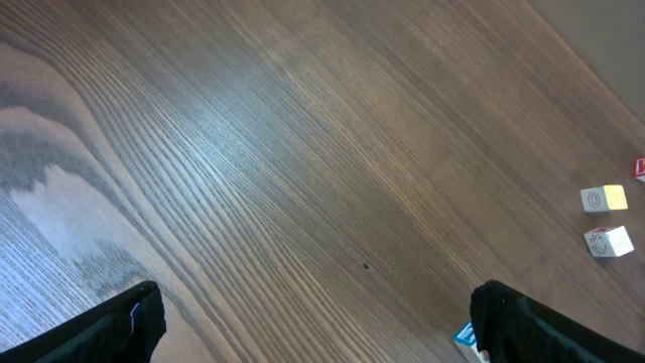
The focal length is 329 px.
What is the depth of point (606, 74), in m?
0.481
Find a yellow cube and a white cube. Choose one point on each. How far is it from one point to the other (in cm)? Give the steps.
Yellow cube: pixel (604, 198), depth ≈ 39.5 cm
White cube: pixel (608, 242), depth ≈ 38.2 cm
Difference in the image plane ≈ 5.1 cm
Depth difference = 39.5 − 38.2 = 1.3 cm
Total distance = √(difference in the image plane² + depth difference²) = √(5.1² + 1.3²) = 5.3 cm
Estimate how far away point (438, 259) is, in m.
0.359
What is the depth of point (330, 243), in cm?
33.7
